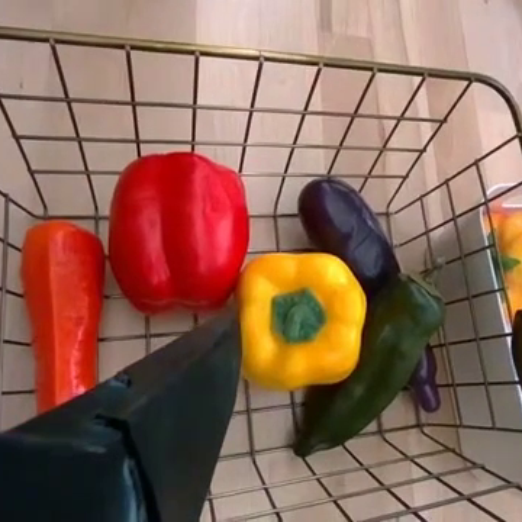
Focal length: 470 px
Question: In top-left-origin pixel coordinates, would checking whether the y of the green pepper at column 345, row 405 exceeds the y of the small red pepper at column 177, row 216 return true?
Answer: Yes

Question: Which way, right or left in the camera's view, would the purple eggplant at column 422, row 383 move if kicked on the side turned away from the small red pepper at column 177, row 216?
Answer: Left

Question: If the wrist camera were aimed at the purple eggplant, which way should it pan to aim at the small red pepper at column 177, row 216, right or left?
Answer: Left

